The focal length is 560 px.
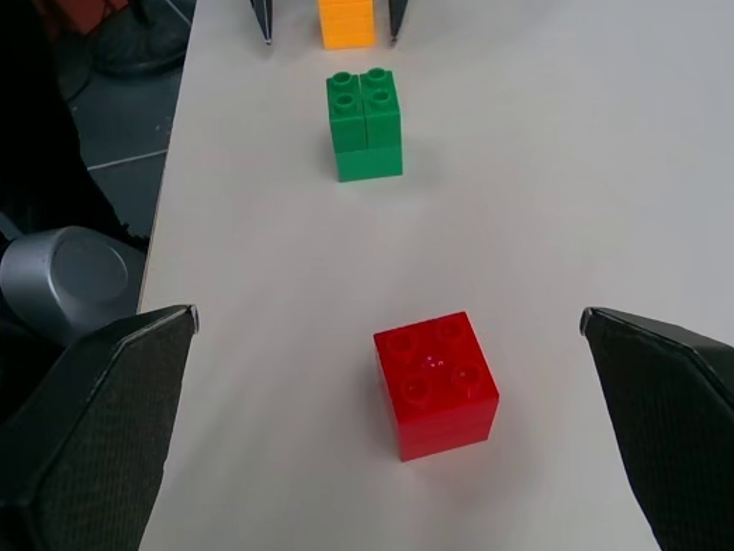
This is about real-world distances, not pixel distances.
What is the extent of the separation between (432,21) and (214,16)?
0.478 feet

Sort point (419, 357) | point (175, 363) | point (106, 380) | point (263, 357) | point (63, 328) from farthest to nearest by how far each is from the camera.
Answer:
point (63, 328) → point (263, 357) → point (419, 357) → point (175, 363) → point (106, 380)

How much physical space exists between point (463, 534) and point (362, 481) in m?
0.04

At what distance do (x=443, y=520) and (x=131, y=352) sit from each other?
0.436ft

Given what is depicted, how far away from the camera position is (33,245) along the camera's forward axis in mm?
380

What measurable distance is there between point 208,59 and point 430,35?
0.445ft

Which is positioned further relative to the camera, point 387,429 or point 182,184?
point 182,184

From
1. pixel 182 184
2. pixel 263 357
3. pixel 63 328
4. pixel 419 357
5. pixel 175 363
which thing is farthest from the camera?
pixel 63 328

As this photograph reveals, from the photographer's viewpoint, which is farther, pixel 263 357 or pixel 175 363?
pixel 263 357

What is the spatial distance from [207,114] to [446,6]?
16.3cm

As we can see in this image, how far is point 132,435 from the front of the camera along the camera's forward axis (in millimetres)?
72

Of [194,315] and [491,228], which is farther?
[491,228]

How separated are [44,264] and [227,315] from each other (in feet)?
0.71

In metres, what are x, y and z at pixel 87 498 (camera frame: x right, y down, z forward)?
(-0.031, 0.025, 0.060)

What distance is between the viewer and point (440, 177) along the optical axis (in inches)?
10.27

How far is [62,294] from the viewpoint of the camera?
370mm

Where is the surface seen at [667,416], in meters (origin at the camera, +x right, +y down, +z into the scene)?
(0.041, 0.019, 0.076)

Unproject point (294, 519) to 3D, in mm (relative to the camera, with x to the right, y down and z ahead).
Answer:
(-23, 79, 178)

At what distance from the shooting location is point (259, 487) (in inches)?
7.28

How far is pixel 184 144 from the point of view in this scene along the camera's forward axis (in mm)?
293

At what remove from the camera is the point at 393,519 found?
17.6 cm

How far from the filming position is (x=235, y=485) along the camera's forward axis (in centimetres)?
18.5

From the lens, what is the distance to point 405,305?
0.724ft
